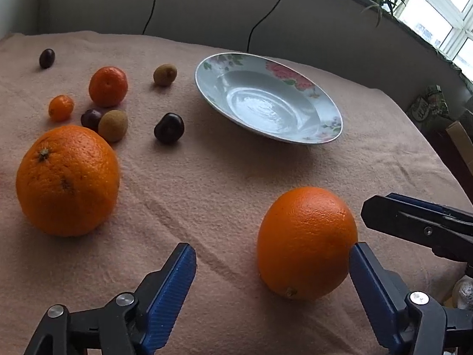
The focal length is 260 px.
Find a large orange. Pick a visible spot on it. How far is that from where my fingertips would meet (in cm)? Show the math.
Where the fingertips would meet: at (273, 245), depth ≈ 13.1 cm
Large orange: at (308, 229), depth ≈ 13.7 cm
Forward = object depth - fingertip depth = 13.7 - 13.1 = 0.6 cm
Right of the fingertips ≈ 1.9 cm
Down from the fingertips ≈ -0.7 cm
Distance = √(forward² + right² + down²) = √(0.6² + 1.9² + (-0.7)²) = 2.1 cm
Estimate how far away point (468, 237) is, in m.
0.094
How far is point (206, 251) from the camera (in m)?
0.163
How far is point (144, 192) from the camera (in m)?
0.173
